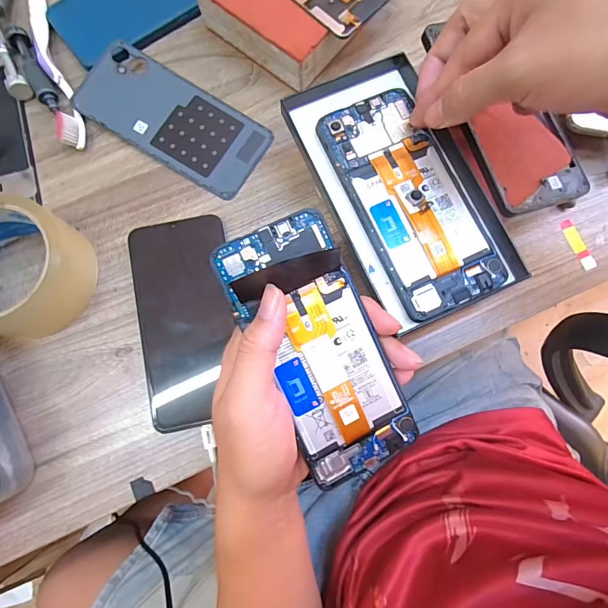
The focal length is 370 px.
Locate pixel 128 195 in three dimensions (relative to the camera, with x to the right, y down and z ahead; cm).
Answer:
(-14.7, -9.0, 30.9)

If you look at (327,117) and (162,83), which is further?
(162,83)

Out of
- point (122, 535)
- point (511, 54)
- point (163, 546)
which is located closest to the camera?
point (511, 54)

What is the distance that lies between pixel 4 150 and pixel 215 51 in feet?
0.661

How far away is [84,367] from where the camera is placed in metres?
0.287

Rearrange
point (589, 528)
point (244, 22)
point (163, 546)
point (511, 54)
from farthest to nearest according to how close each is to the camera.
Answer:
point (163, 546), point (244, 22), point (589, 528), point (511, 54)

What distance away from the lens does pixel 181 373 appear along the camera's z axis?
277mm

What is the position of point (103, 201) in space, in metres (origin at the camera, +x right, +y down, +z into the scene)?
(-0.168, -0.086, 0.310)

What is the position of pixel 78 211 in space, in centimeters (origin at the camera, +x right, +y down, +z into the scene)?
(-18.7, -7.7, 30.7)

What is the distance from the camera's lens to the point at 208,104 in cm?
32.1

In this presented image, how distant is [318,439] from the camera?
0.746 ft

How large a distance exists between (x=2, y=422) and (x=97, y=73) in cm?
29.1

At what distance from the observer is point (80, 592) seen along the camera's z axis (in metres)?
0.478

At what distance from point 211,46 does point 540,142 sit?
0.292 meters

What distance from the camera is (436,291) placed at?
9.75 inches

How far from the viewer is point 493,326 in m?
0.297

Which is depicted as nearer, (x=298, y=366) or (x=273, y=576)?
(x=298, y=366)

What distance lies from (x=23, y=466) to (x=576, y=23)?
1.351 feet

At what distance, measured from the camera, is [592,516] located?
10.55 inches

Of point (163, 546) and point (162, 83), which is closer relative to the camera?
point (162, 83)

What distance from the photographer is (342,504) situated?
415 mm

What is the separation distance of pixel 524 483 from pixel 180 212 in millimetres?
368

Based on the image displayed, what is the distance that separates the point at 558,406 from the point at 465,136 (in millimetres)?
462
